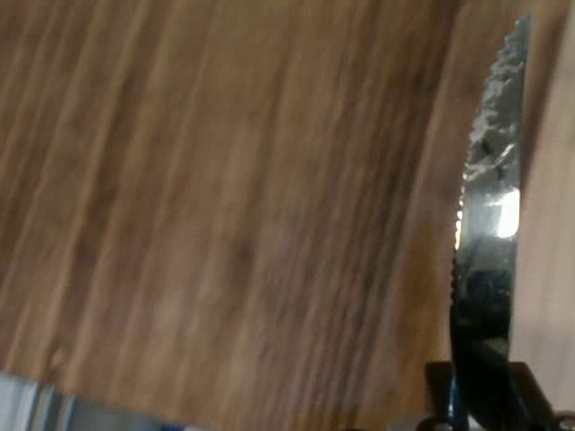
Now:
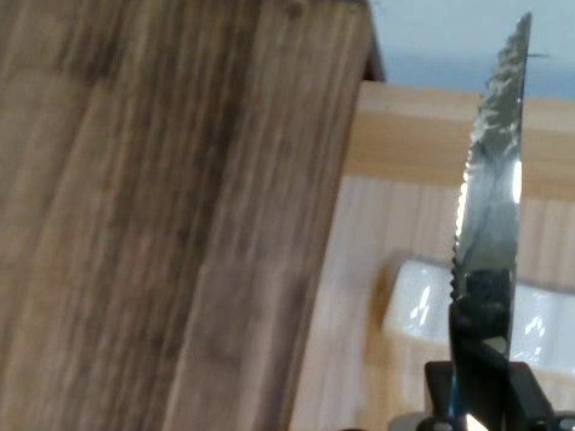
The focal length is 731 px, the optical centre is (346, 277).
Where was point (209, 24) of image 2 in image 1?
out of view
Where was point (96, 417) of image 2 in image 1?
[361, 149]
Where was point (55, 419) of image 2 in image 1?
[324, 152]
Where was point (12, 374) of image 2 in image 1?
[285, 116]
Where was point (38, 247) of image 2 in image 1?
[303, 7]
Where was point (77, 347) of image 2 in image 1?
[341, 92]
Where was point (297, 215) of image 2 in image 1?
out of view
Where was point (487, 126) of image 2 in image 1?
moved
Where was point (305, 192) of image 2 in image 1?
out of view
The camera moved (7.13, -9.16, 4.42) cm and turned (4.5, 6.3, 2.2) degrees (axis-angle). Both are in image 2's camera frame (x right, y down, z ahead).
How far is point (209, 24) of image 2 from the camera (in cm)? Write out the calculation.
Same point in image 1: out of view, so can't triangulate
Estimated depth ~ 34.5 cm
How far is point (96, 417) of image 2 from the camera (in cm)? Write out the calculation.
Same point in image 1: (361, 149)
Lens distortion: small
Without the rotation = (361, 149) rotated by (-4.5, -6.3, -2.2) degrees = (277, 208)
Disparity in y = 208 - 417 = -209 px
Pixels from centre = 208 - 277 = -69 px
Depth = (focal length * move down - pixels from centre * move ahead) / disparity = (731 * (-9.16) - (-69) * 4.42) / (-209) = (-6695.96 - (-304.98)) / (-209) = -6390.98 / (-209) = 30.6 cm
